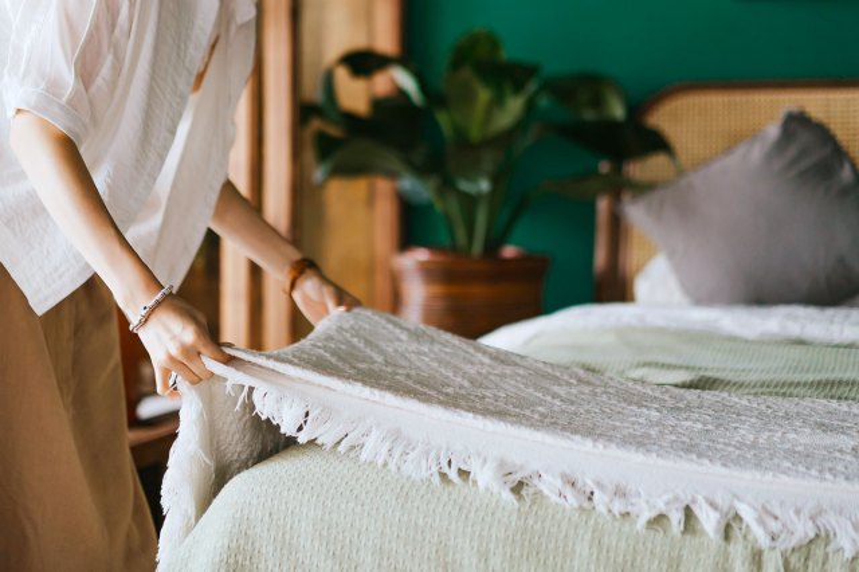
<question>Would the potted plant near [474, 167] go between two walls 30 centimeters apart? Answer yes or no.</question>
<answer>no</answer>
